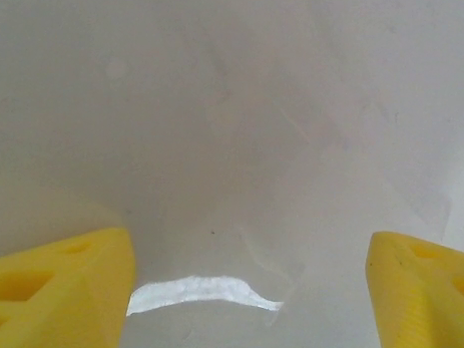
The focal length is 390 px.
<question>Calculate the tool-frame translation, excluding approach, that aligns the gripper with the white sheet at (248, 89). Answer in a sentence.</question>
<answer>The gripper should go 0.001 m to the left and 0.031 m up.</answer>
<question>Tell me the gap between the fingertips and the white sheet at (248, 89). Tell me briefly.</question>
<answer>My estimate: 0.040 m.</answer>
